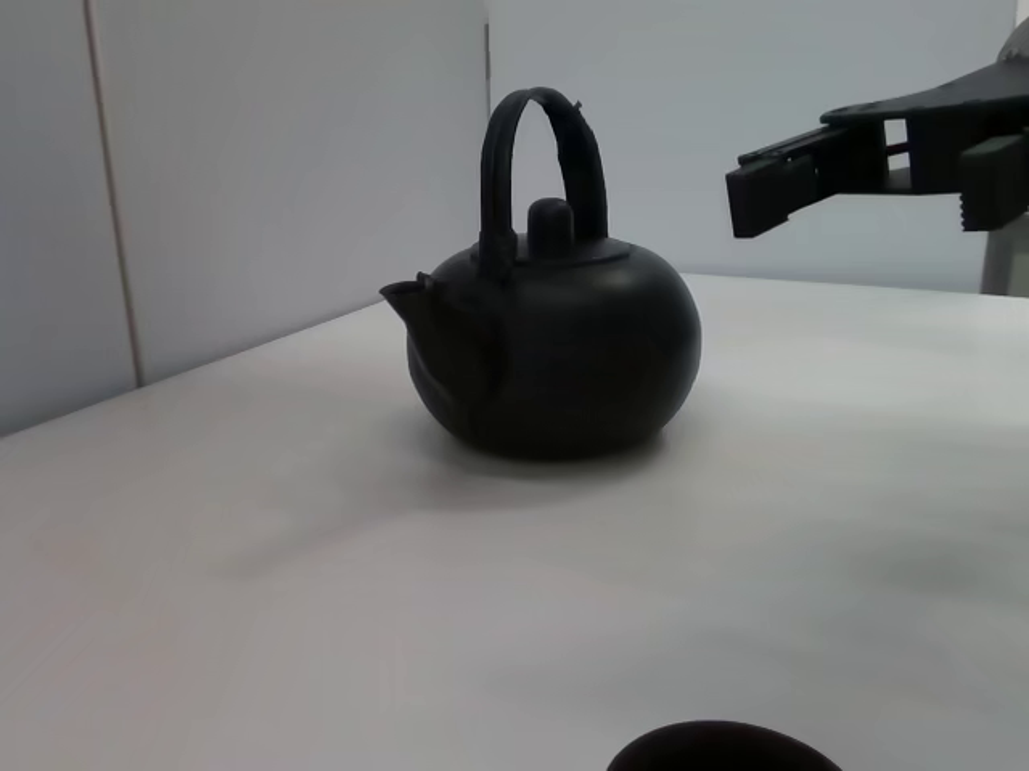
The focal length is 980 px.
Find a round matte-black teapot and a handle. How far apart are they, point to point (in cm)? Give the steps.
Round matte-black teapot: pixel (555, 336), depth ≈ 39.5 cm
Handle: pixel (576, 143), depth ≈ 45.4 cm
Offset in the image plane ≈ 9.3 cm
Depth offset = 45.4 - 39.5 = 5.9 cm
Distance = √(offset in the image plane² + depth offset²) = √(9.3² + 5.9²) = 11.0 cm
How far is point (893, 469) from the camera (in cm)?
41.4
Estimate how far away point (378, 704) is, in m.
0.27
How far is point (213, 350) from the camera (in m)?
0.60
